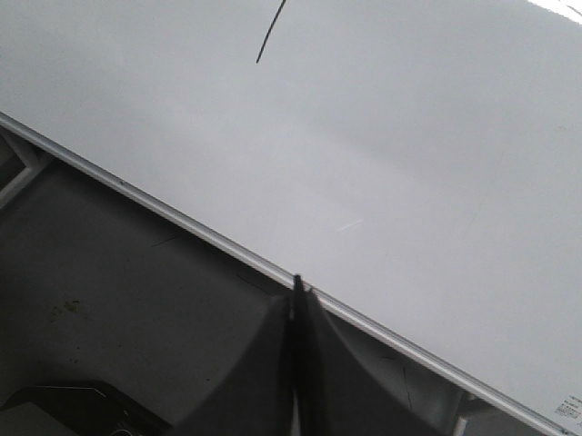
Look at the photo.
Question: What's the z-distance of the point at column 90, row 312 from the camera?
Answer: 1.162 meters

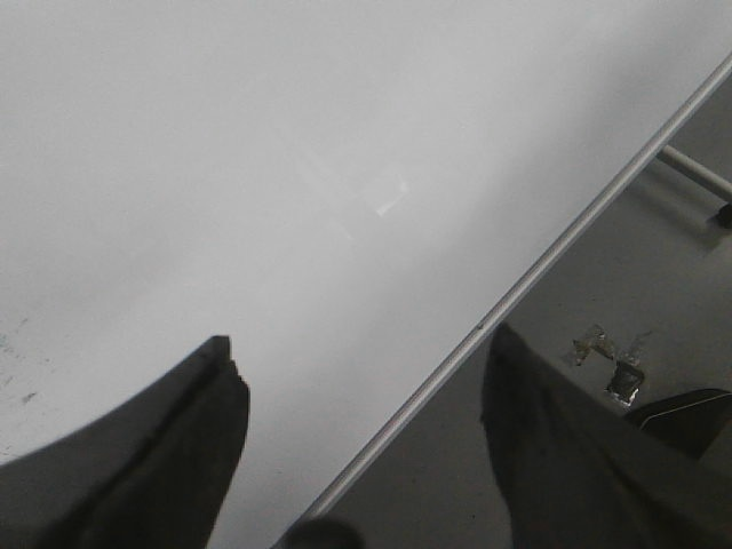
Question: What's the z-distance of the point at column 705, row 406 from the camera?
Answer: 0.931 meters

